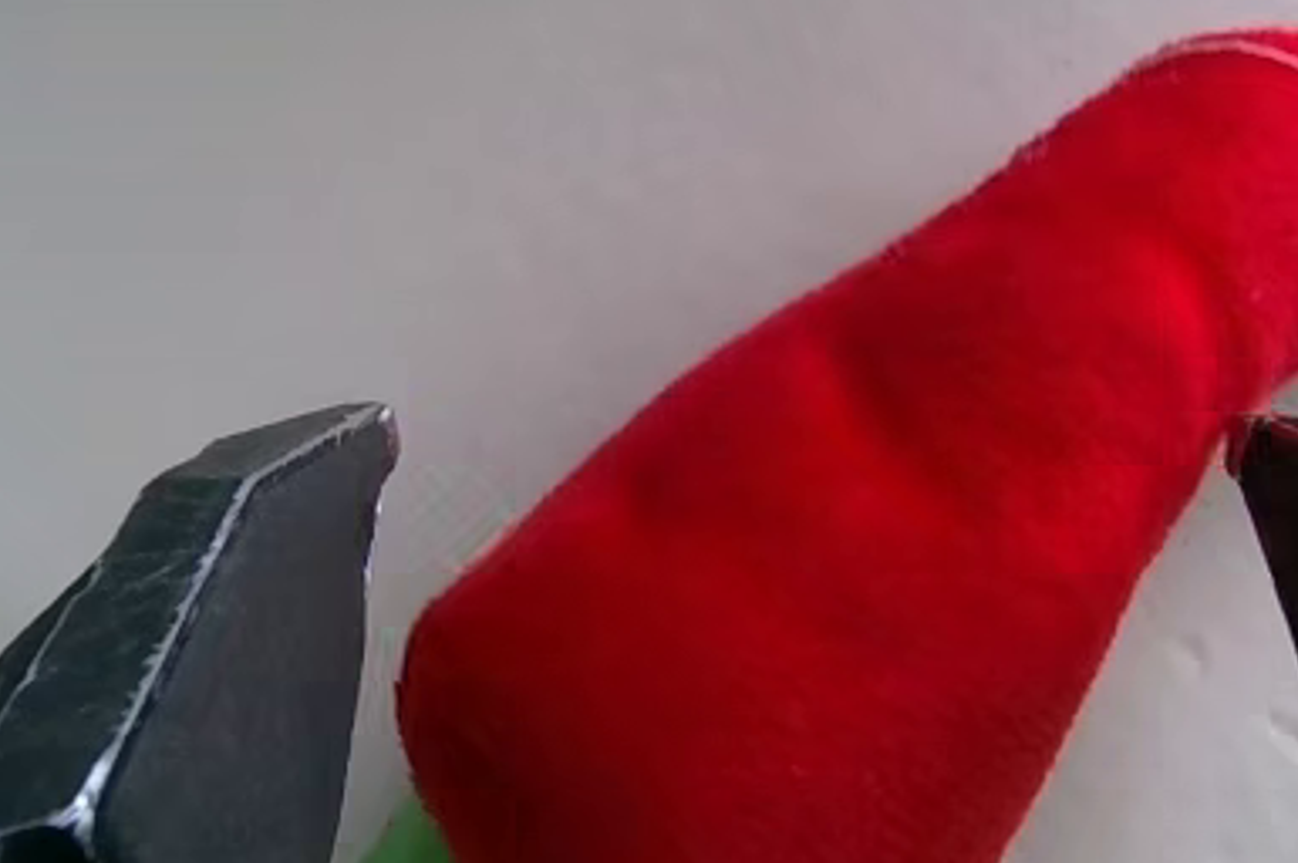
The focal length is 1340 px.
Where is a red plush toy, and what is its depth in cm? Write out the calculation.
Location: (952, 503)
Opposite edges: (713, 351), (1070, 727)
Size in the image = sqrt((1070 - 713)^2 + (727 - 351)^2) = 518 px
Physical size: about 4.2 cm
Distance from the camera = focal length * physical size / size in the image = 1340 * 4.2 / 518 = 10.9 cm
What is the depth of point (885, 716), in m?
0.096
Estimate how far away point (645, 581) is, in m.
0.099
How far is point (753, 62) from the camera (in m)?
0.158
